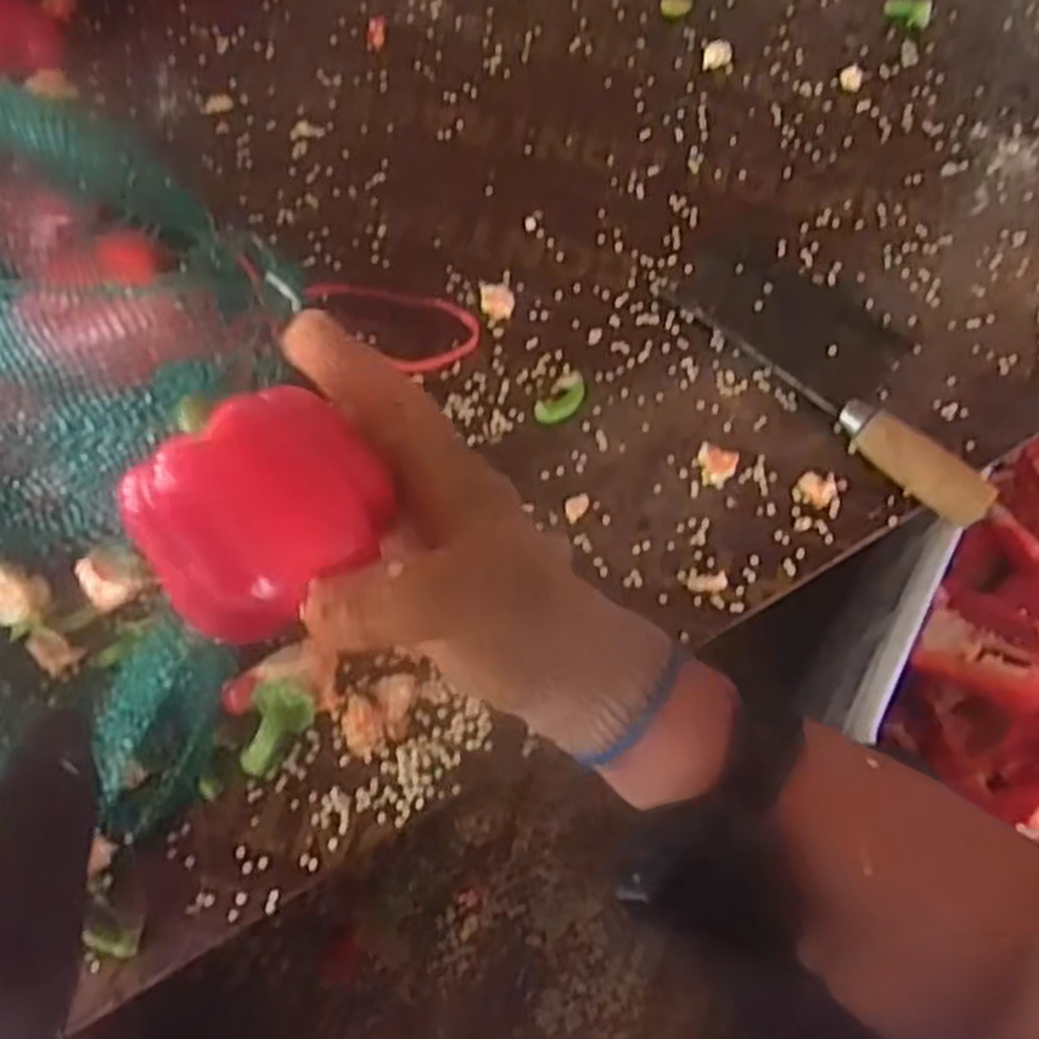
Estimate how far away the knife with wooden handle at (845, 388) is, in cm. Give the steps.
Edge pixels: (699, 254), (996, 495)
Actual span ≈ 24.5 cm
Span in the image = √((996 - 699)² + (495 - 254)²) = 382 px
Focal length ≈ 890 px
Depth = focal length × actual span / span in the image = 890 × 24.5 / 382 = 57.1 cm
